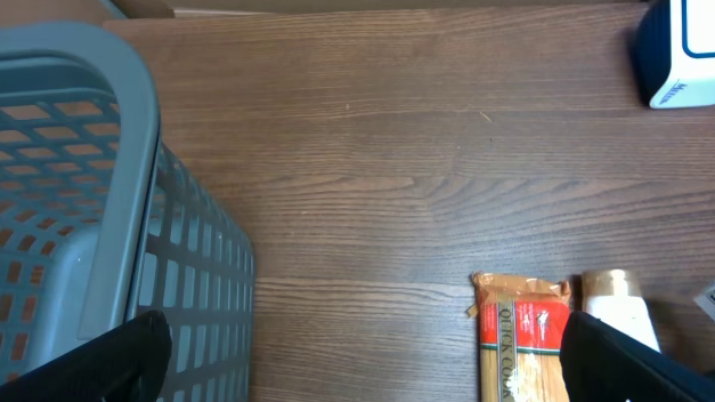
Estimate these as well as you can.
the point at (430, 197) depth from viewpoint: 43.2 centimeters
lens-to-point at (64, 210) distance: 38.8 centimeters
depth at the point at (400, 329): 39.1 centimeters
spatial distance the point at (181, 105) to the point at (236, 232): 25.7 centimeters
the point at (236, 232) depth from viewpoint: 35.3 centimeters
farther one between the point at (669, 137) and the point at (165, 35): The point at (165, 35)
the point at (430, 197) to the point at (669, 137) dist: 28.8 centimeters
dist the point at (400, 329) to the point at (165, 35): 53.1 centimeters
